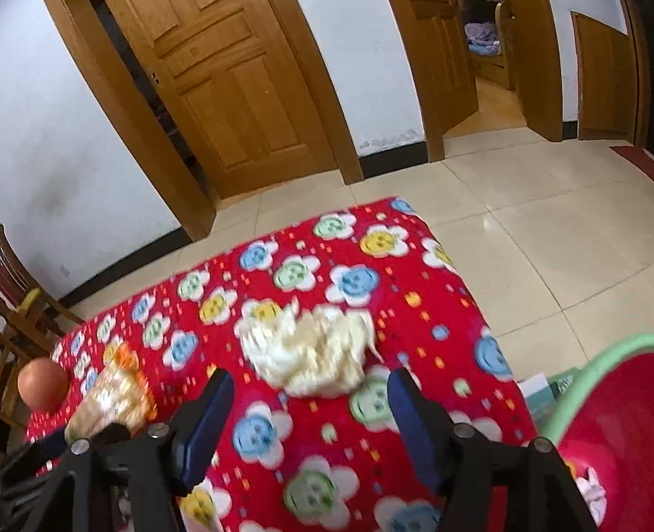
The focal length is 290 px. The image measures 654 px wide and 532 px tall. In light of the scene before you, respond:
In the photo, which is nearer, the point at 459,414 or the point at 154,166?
the point at 459,414

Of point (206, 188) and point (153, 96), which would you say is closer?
point (153, 96)

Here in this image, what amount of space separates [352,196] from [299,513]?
131.7 cm

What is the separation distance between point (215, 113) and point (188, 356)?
1556 millimetres

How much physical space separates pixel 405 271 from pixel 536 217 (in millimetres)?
1069

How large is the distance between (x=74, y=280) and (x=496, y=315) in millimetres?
2480

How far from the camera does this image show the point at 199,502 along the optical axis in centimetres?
11.7

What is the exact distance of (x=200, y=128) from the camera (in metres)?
1.425

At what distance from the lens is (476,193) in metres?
1.109

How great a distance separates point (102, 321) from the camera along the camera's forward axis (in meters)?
0.287

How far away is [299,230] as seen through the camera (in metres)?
0.271

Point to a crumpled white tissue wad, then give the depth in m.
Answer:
(309, 353), 0.130 m

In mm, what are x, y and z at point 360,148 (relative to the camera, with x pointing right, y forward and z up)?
(164, 1307, 562)

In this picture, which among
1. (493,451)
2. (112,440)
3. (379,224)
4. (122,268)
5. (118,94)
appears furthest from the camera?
(122,268)

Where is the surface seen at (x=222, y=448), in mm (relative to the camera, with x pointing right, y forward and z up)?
(-62, 141, -107)

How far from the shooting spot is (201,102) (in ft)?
4.306

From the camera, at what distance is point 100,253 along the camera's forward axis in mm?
1472

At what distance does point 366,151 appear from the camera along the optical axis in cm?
132.1
